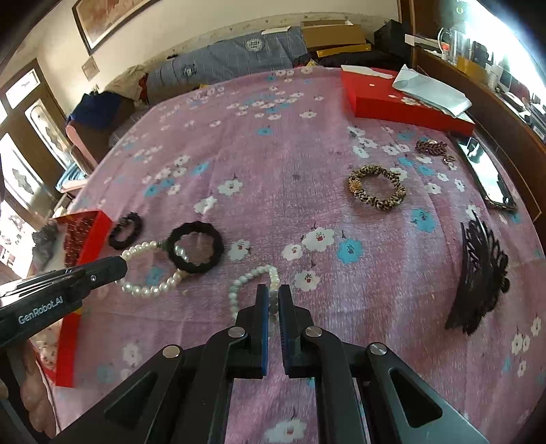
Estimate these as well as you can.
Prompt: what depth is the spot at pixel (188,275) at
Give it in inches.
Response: 7 in.

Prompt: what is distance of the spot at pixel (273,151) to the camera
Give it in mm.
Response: 252 mm.

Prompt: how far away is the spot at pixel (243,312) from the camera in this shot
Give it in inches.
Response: 4 in.

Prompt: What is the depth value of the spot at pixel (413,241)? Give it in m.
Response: 0.15 m.

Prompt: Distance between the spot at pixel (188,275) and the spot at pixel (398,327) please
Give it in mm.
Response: 183 mm.

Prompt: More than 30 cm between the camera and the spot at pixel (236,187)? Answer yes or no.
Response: No.

